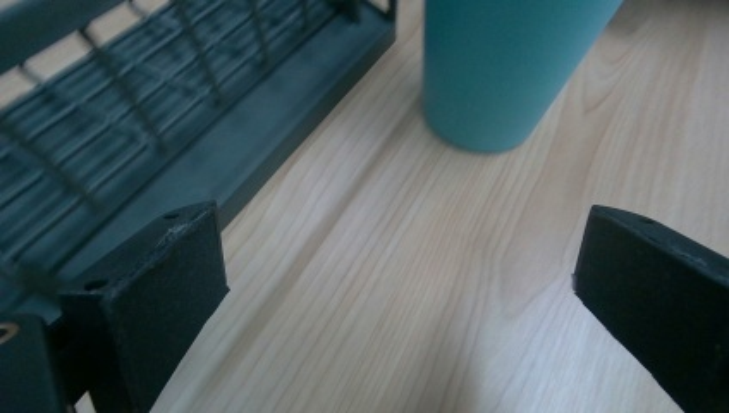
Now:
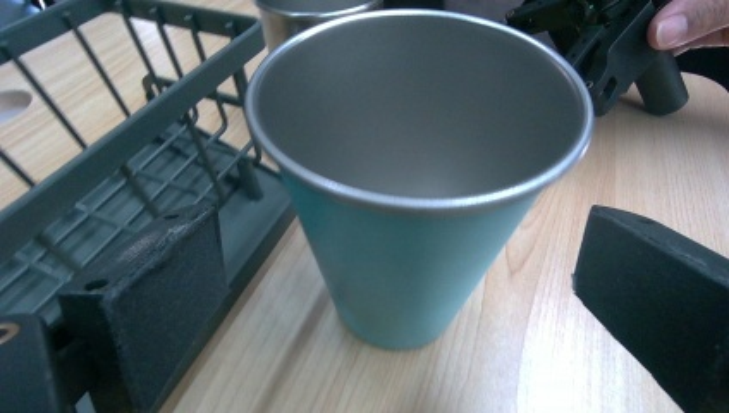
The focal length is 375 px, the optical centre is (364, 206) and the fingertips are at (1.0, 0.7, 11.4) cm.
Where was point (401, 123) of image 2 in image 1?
out of view
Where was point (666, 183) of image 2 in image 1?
out of view
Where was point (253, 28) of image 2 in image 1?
out of view
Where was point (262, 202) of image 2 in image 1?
[360, 27]
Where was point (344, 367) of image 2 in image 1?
[430, 162]
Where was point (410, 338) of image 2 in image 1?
[491, 142]
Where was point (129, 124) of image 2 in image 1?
out of view
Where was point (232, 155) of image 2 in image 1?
out of view
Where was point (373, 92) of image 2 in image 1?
out of view
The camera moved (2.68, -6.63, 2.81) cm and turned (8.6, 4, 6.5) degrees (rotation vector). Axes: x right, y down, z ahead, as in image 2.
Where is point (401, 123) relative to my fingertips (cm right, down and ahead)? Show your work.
Same point in image 1: out of view, so can't triangulate
Estimated depth ≈ 14.4 cm
Right of the camera = (x − centre x) × depth ÷ focal length = (401 − 364) × 14.4 ÷ 375 = 1.4 cm
Down from the camera = (y − centre y) × depth ÷ focal length = (123 − 206) × 14.4 ÷ 375 = -3.2 cm
From the fingertips = (right, down, depth) − fingertips = (1.4, -3.2, 14.4) − (1.0, 0.7, 11.4) = (0.4, -3.9, 3.0) cm
Is that point where the fingertips would close? no
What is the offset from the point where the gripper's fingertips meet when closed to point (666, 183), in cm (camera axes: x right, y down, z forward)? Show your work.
Same point in image 1: out of view, so can't triangulate
Estimated depth ≈ 22.4 cm
Right of the camera ≈ 18.3 cm
Down from the camera ≈ -1.4 cm
From the fingertips = (right, down, depth) − fingertips = (18.3, -1.4, 22.4) − (1.0, 0.7, 11.4) = (17.3, -2.1, 11.0) cm
Is that point where the fingertips would close? no
